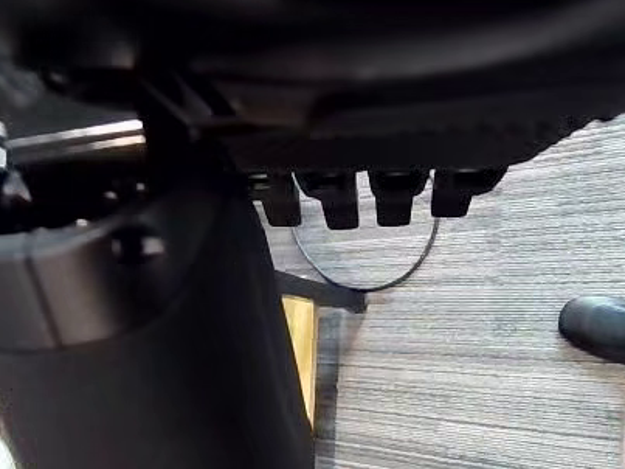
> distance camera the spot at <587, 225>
Estimated at 54.3 cm.
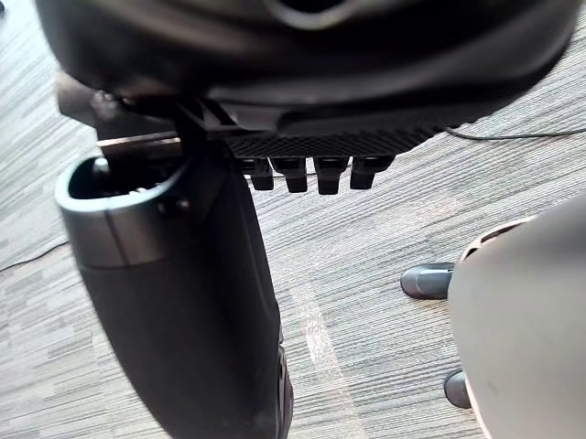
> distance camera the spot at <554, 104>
Estimated at 49.2 cm.
